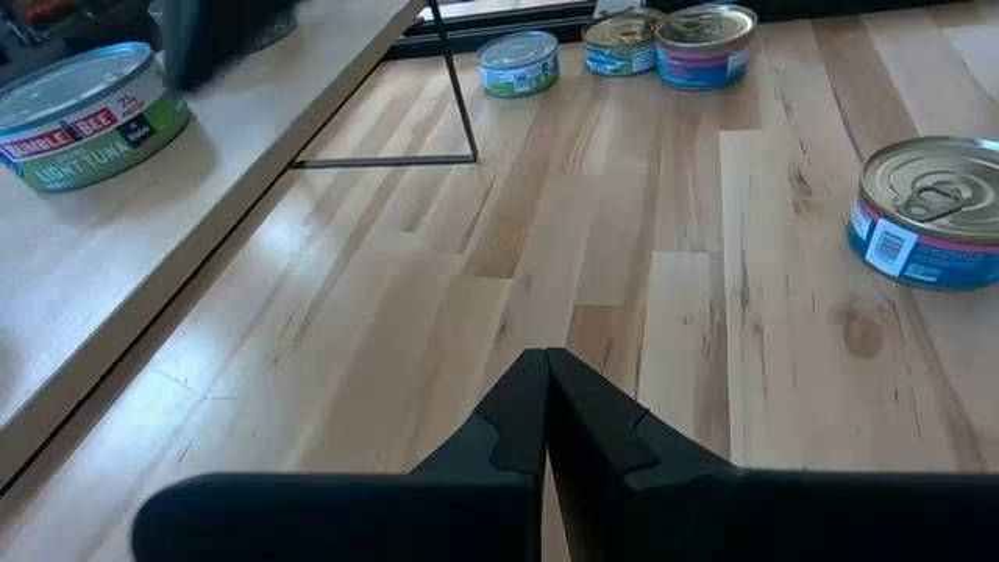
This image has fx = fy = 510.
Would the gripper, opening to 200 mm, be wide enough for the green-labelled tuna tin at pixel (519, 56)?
yes
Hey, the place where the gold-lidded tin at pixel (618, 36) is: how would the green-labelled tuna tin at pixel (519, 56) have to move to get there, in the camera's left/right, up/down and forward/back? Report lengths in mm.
98 mm to the right / 15 mm up / 12 mm back
